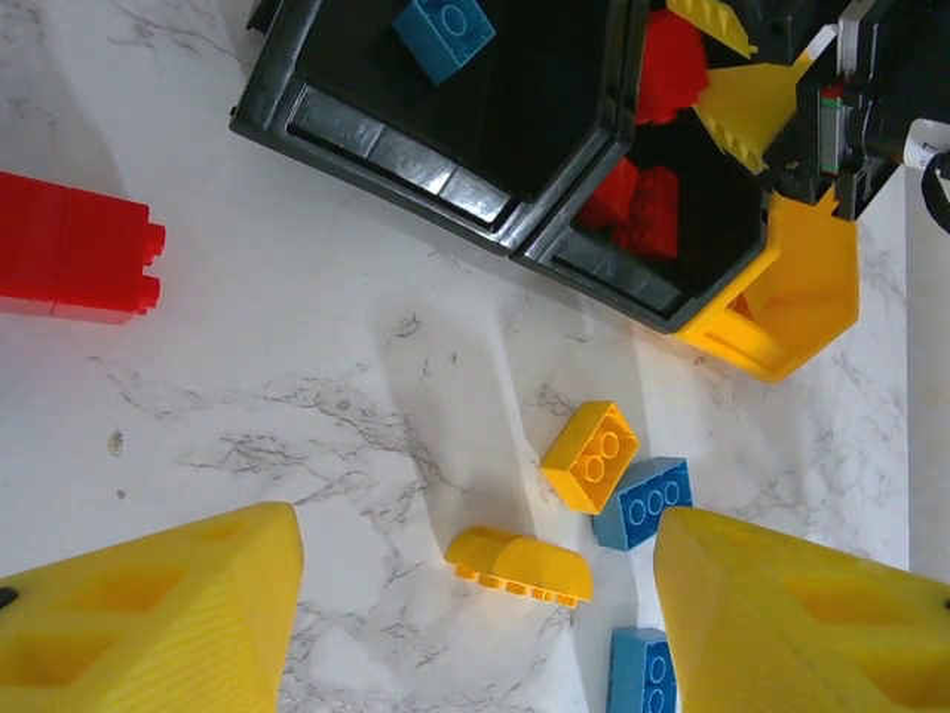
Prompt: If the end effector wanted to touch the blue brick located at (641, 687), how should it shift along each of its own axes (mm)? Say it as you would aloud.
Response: right: eighty-three millimetres, down: two hundred eighteen millimetres and forward: one hundred four millimetres

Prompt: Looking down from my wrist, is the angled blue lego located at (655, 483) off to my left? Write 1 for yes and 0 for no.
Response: 0

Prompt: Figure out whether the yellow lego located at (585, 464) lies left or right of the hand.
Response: right

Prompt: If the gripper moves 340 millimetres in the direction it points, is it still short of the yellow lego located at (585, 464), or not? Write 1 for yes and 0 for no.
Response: 0

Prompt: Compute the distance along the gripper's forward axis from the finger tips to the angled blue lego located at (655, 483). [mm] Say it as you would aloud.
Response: one hundred seventy-seven millimetres

